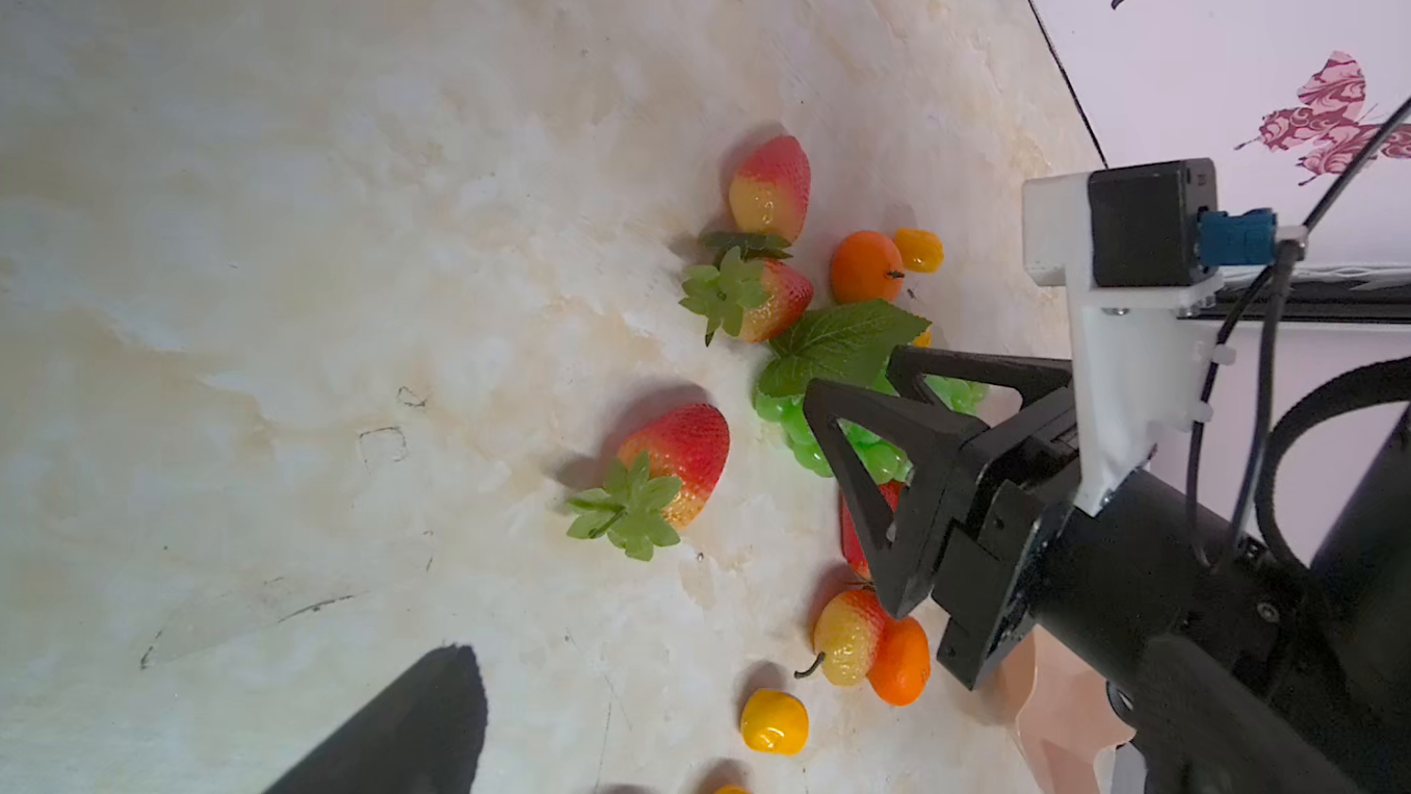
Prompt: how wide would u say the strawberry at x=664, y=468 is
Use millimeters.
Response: 37

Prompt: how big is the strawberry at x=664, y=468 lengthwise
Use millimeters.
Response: 62

